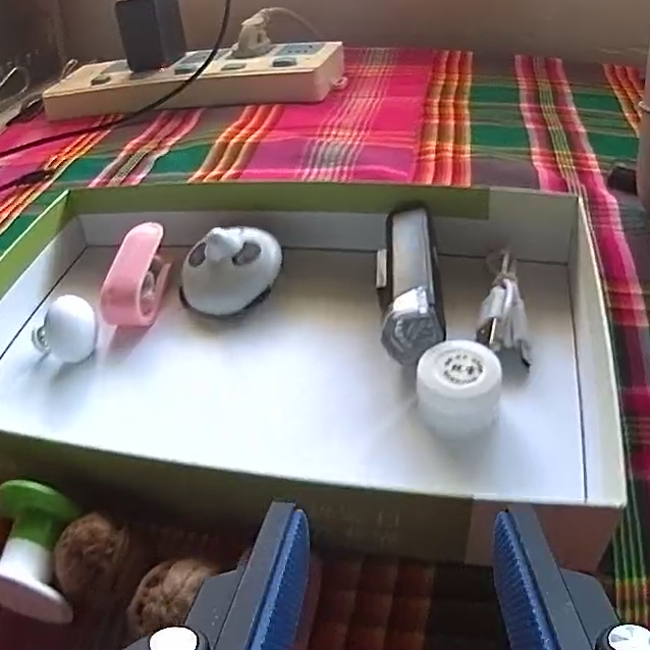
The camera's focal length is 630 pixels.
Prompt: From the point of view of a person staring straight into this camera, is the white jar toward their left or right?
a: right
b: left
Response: b

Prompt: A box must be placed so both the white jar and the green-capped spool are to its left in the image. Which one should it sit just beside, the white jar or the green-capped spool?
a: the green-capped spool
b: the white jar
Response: b

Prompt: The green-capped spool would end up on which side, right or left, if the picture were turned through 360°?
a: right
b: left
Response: b

